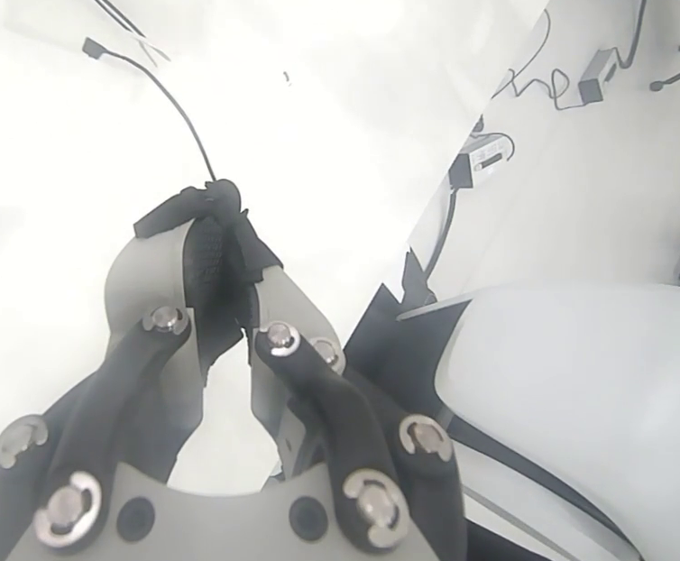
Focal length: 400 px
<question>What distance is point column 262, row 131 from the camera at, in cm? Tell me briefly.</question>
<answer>Looks like 29.8 cm.</answer>
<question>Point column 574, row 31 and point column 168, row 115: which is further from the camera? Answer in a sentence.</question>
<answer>The more distant is point column 574, row 31.</answer>
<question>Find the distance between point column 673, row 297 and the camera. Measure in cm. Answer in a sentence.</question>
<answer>Its depth is about 40.4 cm.</answer>
